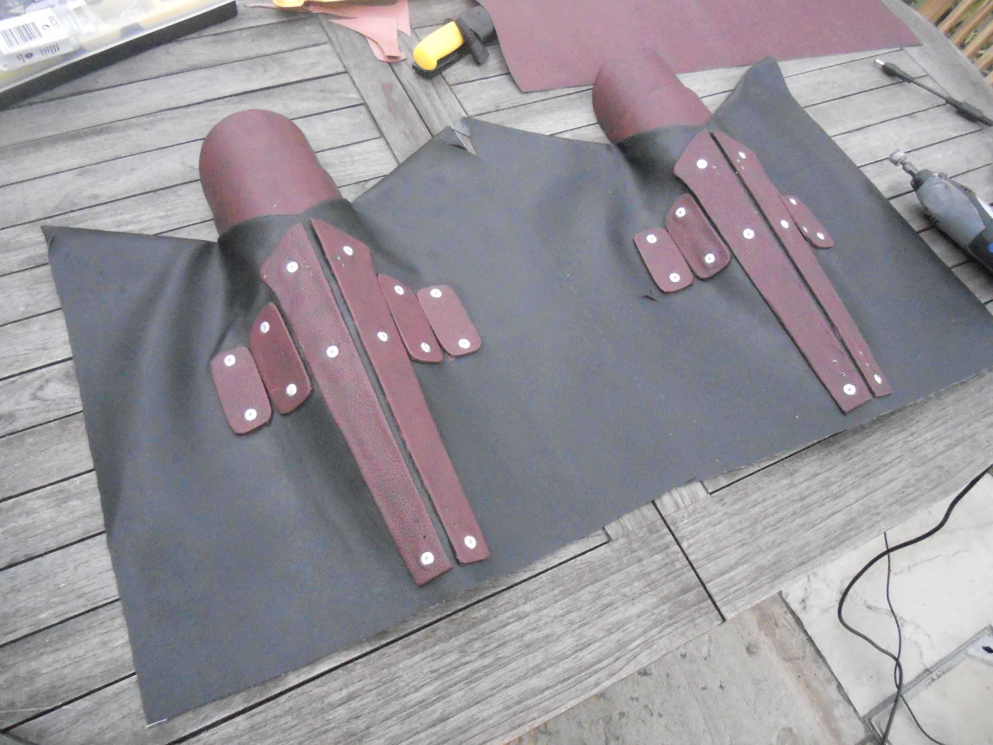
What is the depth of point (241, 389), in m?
0.633
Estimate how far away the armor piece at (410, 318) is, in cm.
67.6
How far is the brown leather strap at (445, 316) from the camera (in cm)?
69.4
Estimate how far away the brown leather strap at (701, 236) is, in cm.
76.3
